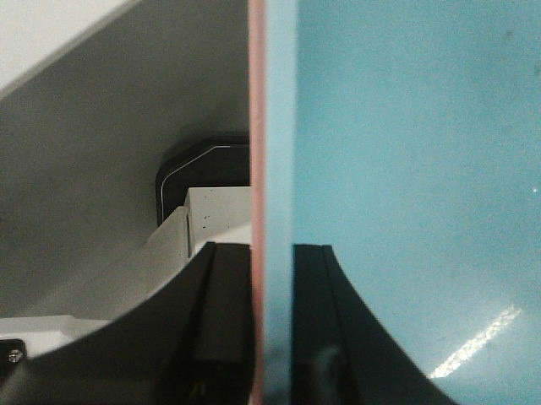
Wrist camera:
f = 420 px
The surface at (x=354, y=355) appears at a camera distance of 7.0 centimeters.
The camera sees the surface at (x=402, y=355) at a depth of 7.1 centimeters.
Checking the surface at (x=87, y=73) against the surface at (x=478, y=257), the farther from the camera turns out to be the surface at (x=87, y=73).
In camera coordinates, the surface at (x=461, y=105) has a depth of 18.1 centimeters.
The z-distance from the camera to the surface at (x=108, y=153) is 103.8 centimeters.
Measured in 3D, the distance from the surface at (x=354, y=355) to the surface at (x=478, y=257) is 14.5 centimeters.
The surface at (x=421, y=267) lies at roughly 18.9 centimeters from the camera.
